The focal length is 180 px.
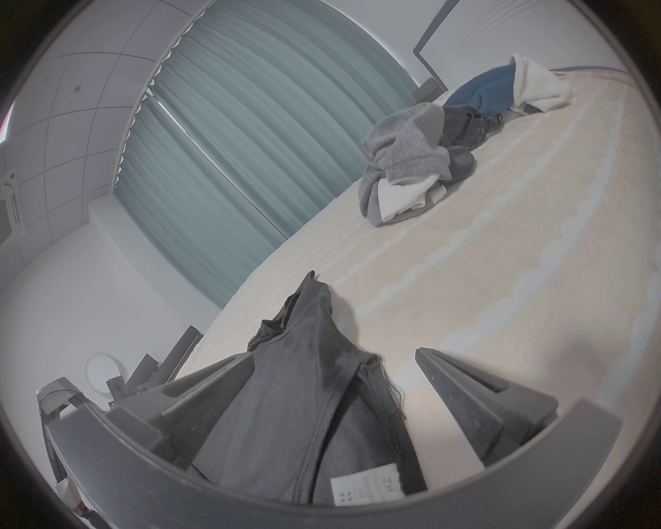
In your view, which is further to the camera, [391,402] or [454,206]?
[454,206]

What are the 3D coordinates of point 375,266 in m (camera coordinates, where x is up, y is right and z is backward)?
(-0.002, 0.055, -0.211)

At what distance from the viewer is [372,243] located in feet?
0.86

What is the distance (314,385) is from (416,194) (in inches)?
9.29

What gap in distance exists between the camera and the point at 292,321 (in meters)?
0.24

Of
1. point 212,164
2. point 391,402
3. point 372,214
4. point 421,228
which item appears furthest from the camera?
point 212,164

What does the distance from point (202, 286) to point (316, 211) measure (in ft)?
6.10

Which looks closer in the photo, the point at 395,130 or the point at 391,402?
the point at 391,402

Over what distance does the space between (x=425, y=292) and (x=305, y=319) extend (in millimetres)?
138

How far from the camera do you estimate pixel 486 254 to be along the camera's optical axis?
0.11 metres

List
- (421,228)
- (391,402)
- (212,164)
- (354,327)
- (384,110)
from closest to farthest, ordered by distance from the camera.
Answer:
(391,402), (354,327), (421,228), (384,110), (212,164)

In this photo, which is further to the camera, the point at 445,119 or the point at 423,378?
the point at 445,119

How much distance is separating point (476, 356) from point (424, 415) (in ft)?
0.14

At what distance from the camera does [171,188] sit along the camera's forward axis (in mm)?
1425

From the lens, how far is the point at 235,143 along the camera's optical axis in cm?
125.0

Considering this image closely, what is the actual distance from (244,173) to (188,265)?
1446mm

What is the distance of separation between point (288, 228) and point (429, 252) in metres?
1.58

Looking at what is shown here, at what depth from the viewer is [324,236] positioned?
0.53 meters

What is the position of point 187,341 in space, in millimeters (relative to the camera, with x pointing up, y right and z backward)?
(-928, -1723, -1699)

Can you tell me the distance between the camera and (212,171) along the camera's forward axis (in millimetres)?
1366

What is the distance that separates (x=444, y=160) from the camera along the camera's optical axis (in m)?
0.18

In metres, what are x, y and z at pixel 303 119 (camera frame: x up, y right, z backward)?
(1.135, -0.210, -1.153)

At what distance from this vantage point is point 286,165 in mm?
1343
